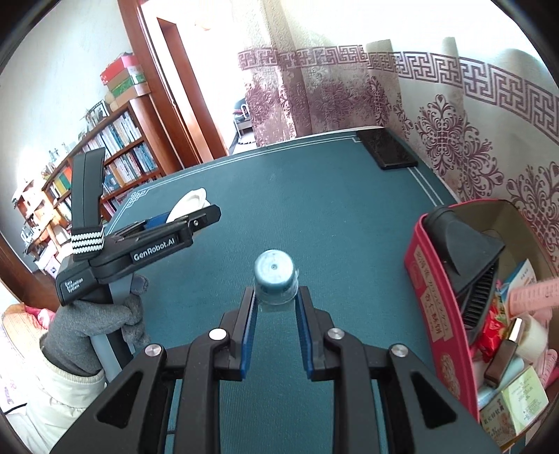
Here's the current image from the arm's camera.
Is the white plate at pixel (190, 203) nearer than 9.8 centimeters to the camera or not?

no

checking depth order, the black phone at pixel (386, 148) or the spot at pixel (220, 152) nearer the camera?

black phone at pixel (386, 148)

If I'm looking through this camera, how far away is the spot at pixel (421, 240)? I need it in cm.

16.4

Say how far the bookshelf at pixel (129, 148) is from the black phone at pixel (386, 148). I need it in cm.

142.6

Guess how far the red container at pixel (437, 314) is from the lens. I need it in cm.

13.7

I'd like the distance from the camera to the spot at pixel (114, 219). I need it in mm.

493

